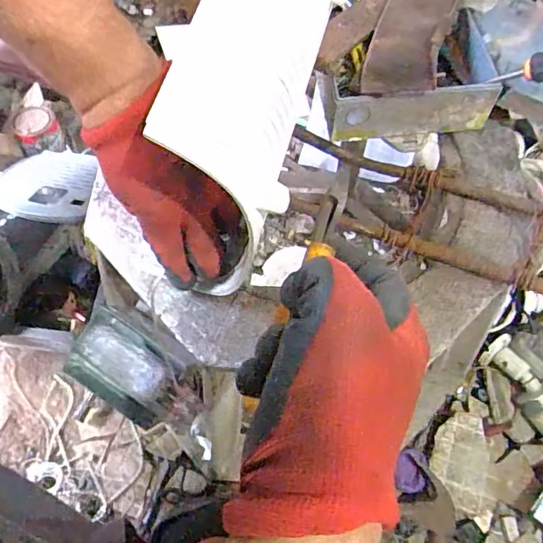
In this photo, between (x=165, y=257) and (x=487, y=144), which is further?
(x=487, y=144)

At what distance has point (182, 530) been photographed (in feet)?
1.914

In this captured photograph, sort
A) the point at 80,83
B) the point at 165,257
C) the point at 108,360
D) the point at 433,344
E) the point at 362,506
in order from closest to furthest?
the point at 362,506 < the point at 80,83 < the point at 165,257 < the point at 433,344 < the point at 108,360

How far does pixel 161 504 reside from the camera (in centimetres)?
65.9

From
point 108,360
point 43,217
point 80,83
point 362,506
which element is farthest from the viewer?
point 43,217

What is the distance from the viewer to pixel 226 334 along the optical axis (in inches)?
15.42

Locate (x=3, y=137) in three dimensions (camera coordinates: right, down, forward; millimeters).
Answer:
(-444, -222, 820)

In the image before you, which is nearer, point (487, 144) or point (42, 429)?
point (487, 144)

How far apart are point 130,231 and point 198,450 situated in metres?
0.371

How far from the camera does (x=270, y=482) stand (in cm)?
18.2

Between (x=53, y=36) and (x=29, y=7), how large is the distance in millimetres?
17

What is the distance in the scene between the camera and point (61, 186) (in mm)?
705

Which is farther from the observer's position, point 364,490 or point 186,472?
point 186,472

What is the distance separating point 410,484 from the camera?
65.3cm

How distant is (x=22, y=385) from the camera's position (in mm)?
709

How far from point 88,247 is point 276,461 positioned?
0.571 metres

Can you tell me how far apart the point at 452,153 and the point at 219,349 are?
0.297 metres

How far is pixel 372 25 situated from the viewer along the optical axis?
0.475 meters

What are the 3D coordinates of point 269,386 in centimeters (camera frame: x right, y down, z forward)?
(-0.1, 4.6, 19.8)

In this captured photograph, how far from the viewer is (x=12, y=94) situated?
3.216 ft

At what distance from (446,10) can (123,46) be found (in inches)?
12.95

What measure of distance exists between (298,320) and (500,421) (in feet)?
2.088

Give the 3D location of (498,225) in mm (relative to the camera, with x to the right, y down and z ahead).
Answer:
(200, -41, 437)
